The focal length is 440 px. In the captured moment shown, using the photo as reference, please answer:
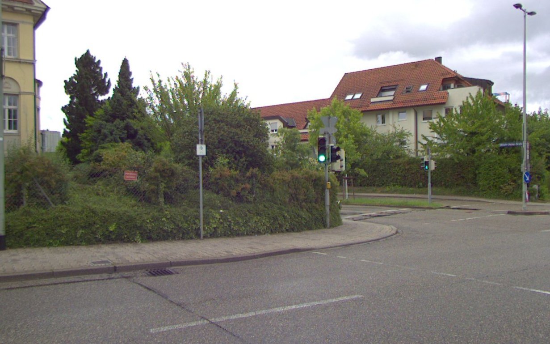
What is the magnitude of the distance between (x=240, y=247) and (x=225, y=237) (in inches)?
52.1

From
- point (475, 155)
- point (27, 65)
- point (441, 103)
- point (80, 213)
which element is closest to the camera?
point (80, 213)

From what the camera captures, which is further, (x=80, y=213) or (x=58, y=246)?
(x=80, y=213)

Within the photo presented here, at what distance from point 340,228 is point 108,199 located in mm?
6889

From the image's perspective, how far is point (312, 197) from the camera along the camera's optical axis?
48.1ft

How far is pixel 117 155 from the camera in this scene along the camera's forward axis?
12.0 metres

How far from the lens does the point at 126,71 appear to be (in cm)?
1968

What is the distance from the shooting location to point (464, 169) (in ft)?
126

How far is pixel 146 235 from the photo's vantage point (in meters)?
9.78

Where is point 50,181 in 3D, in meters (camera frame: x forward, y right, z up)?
(8.62, -4.61, -0.19)

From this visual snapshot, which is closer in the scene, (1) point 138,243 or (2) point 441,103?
(1) point 138,243

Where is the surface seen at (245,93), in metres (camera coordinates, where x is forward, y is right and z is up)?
(17.63, -1.22, 3.04)

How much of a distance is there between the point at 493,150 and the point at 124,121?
30.3 metres

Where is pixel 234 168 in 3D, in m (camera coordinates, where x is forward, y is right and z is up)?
(11.61, -1.10, 0.08)

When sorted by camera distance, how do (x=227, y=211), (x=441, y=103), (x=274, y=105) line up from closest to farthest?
(x=227, y=211), (x=441, y=103), (x=274, y=105)

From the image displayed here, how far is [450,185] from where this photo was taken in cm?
3922

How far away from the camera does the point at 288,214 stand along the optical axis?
1322 cm

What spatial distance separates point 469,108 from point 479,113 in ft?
5.99

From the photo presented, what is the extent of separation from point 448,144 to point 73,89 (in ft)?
98.9

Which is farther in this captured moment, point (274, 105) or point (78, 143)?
point (274, 105)

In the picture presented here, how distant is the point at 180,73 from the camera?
1775 centimetres

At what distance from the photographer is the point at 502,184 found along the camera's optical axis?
36470mm

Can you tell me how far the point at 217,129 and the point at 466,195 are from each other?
28.0m
